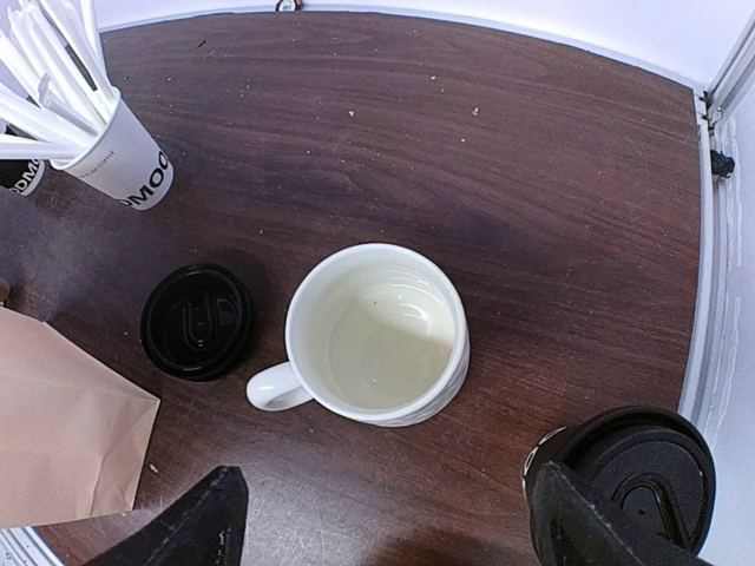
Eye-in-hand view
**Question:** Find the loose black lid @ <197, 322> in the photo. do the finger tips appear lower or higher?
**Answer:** lower

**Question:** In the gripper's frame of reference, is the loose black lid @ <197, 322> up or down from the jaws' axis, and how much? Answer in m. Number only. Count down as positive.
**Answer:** 0.055

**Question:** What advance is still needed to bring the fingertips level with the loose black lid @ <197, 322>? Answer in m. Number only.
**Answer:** 0.182

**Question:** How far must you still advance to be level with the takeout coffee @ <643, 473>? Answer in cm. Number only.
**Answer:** 1.9

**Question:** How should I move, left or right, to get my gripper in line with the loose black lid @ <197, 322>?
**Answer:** left

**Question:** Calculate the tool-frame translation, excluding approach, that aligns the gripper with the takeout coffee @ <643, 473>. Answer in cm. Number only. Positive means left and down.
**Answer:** (-10.0, 3.1)

